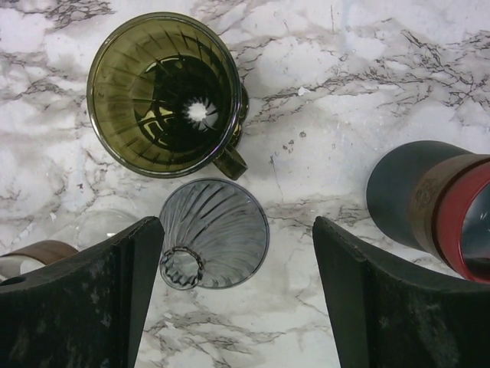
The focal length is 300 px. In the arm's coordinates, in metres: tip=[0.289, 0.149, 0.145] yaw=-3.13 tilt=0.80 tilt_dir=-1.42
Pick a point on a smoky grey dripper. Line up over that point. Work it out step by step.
Smoky grey dripper: at (218, 230)
Where the gripper would land: (262, 196)
Gap right in the image ≈ -0.041 m
Gap up in the image ≈ -0.033 m
Image right, in the arm's axes = (cos(yaw), sin(yaw)) = (cos(-3.13), sin(-3.13)) = (-1.000, -0.012)
Image up, in the arm's axes = (-sin(yaw), cos(yaw)) = (0.012, -1.000)
Move = gap right * image right + gap up * image up = -0.041 * (-1.000, -0.012) + (-0.033) * (0.012, -1.000) = (0.041, 0.033) m
New position = tip + move = (0.289, 0.149) + (0.041, 0.033) = (0.330, 0.182) m
Length of the move = sqrt(0.041^2 + 0.033^2) = 0.053 m
Lined up to begin with (within 0.02 m)? 0.053 >= 0.02, so no
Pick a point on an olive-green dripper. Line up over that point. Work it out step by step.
Olive-green dripper: at (164, 92)
Where the gripper would land: (262, 196)
Gap right in the image ≈ -0.077 m
Gap up in the image ≈ 0.091 m
Image right, in the arm's axes = (cos(yaw), sin(yaw)) = (cos(-3.13), sin(-3.13)) = (-1.000, -0.012)
Image up, in the arm's axes = (-sin(yaw), cos(yaw)) = (0.012, -1.000)
Move = gap right * image right + gap up * image up = -0.077 * (-1.000, -0.012) + 0.091 * (0.012, -1.000) = (0.078, -0.090) m
New position = tip + move = (0.289, 0.149) + (0.078, -0.090) = (0.367, 0.059) m
Length of the move = sqrt(0.078^2 + (-0.090)^2) = 0.119 m
Lined up to begin with (within 0.02 m)? 0.119 >= 0.02, so no
